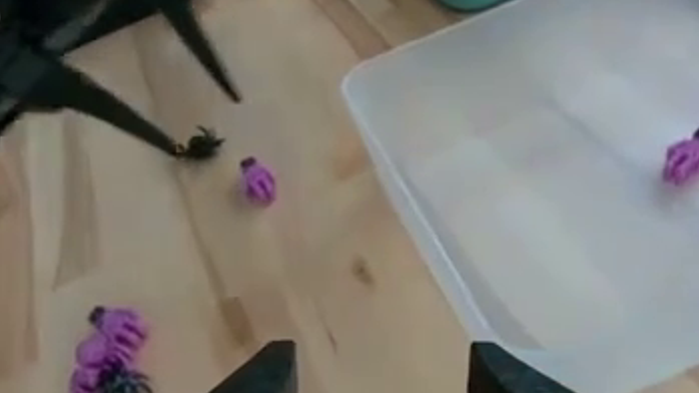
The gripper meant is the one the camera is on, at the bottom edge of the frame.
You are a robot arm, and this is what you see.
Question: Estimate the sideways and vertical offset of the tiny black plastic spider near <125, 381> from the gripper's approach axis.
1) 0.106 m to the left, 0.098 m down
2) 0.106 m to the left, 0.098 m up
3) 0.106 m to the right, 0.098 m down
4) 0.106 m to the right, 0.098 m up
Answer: 1) 0.106 m to the left, 0.098 m down

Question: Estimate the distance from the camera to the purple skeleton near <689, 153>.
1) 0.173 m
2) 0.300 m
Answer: 2) 0.300 m

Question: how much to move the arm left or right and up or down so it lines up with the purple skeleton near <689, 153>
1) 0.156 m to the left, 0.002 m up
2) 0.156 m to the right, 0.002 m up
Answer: 2) 0.156 m to the right, 0.002 m up

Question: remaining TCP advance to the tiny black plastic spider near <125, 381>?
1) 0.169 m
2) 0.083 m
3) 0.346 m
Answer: 1) 0.169 m

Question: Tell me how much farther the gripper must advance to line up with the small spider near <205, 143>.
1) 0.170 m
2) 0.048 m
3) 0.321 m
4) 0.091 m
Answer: 3) 0.321 m

